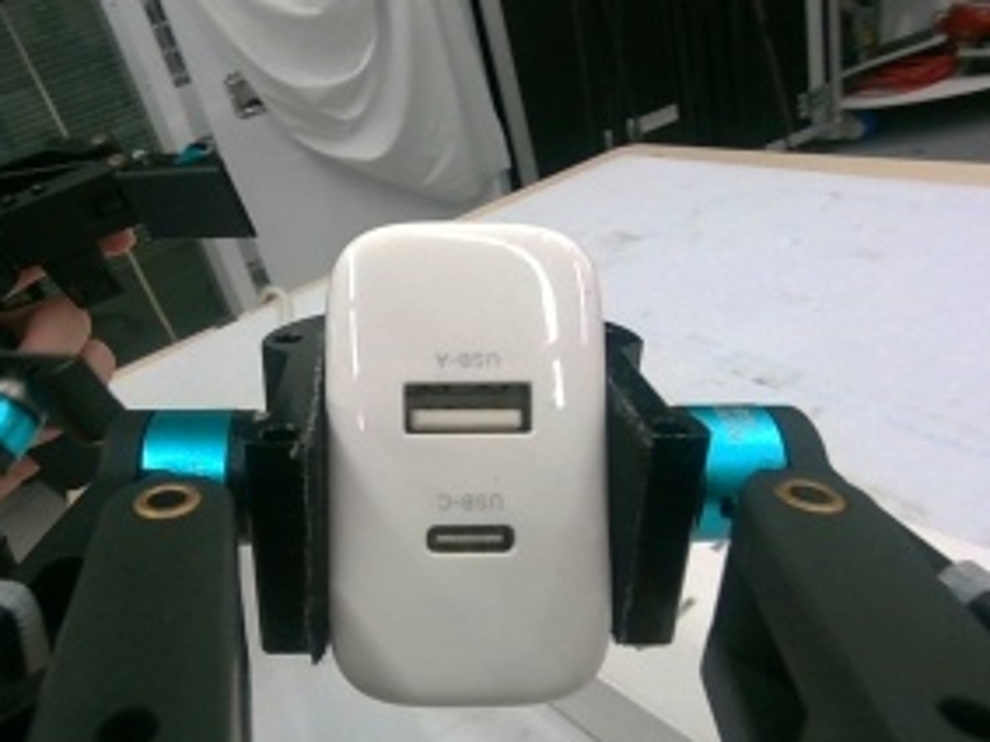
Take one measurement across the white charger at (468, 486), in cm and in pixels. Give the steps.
True size ~ 5.9 cm
Edge pixels: (464, 224), (472, 700)
Size in the image = sqrt((472 - 464)**2 + (700 - 224)**2) = 476 px
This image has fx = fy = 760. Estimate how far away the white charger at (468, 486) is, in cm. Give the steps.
Distance = focal length * true size / size in the image = 760 * 5.9 / 476 = 9.4 cm
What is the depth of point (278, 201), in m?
1.817
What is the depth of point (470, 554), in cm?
9.3
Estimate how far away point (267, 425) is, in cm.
8.7
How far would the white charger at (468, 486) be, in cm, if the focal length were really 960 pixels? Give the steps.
Distance = focal length * true size / size in the image = 960 * 5.9 / 476 = 11.9 cm
